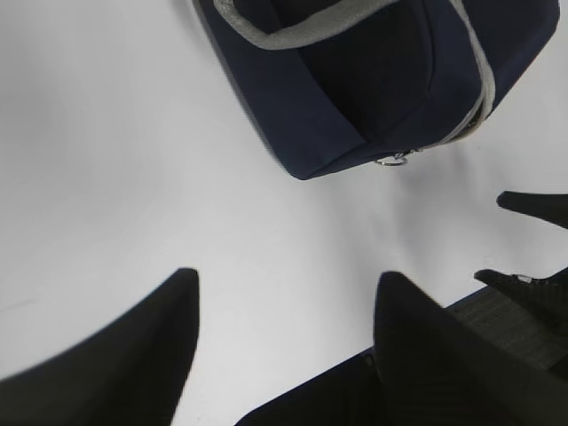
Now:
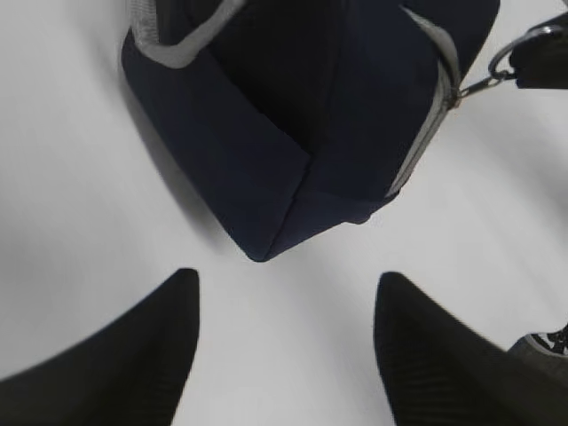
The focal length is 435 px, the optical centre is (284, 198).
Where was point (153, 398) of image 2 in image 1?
on the gripper
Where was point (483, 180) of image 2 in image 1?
[519, 131]
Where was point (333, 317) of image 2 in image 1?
[344, 222]
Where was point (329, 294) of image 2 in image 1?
[346, 202]
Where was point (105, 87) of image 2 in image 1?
out of view
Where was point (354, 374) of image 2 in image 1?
[351, 273]
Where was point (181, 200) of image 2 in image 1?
[232, 86]
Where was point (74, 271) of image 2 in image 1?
[128, 129]
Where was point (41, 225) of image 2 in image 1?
[104, 81]
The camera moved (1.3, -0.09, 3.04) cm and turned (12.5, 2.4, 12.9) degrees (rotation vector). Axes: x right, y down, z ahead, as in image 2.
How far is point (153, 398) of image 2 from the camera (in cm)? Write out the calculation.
Same point in image 1: it moves with the camera, so can't triangulate
Estimated depth ~ 8.1 cm
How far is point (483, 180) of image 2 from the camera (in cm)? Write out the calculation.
Same point in image 1: (519, 131)
Lens distortion: small
Corrected for the turn = (519, 131) rotated by (-12.5, -2.4, -12.9) degrees = (482, 179)
Shift in x = 482 - 483 = -1 px, too small to triangulate
Estimated depth ~ 46.0 cm
